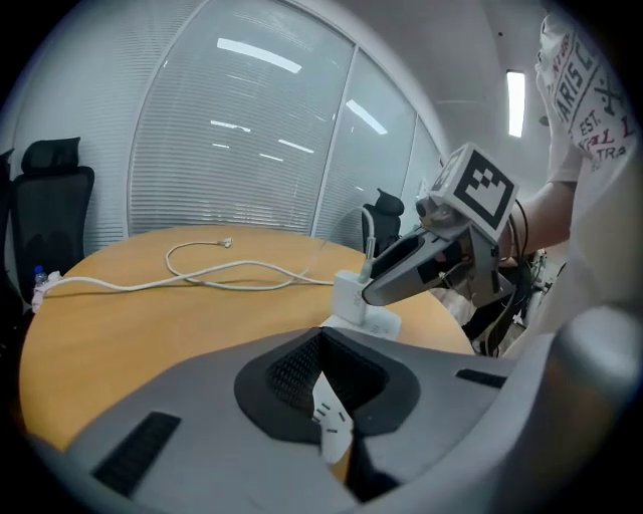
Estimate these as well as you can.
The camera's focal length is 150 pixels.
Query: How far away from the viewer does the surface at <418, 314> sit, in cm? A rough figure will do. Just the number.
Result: 27
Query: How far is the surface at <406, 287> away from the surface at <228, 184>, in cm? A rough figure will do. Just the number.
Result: 84
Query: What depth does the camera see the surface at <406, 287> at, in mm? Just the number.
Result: 134
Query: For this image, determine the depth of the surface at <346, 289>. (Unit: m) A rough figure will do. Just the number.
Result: 0.18
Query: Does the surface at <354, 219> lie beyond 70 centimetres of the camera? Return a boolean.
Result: true
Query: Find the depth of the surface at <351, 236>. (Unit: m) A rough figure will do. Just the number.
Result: 1.27
